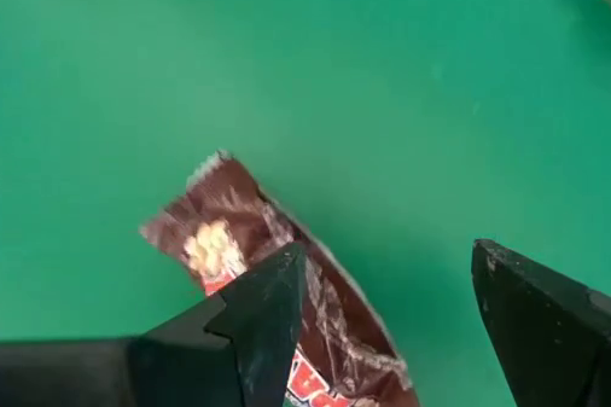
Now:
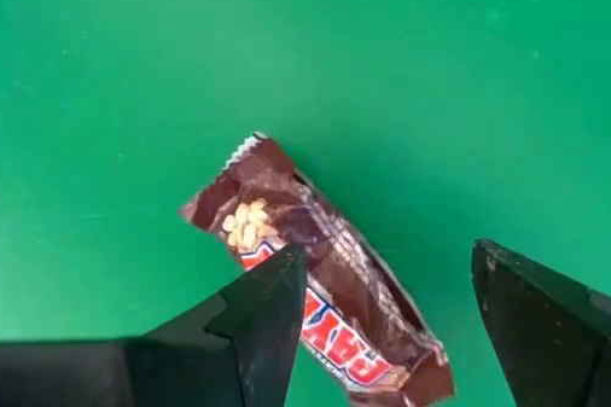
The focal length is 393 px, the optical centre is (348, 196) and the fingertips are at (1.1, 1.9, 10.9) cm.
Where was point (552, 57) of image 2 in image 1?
[491, 109]
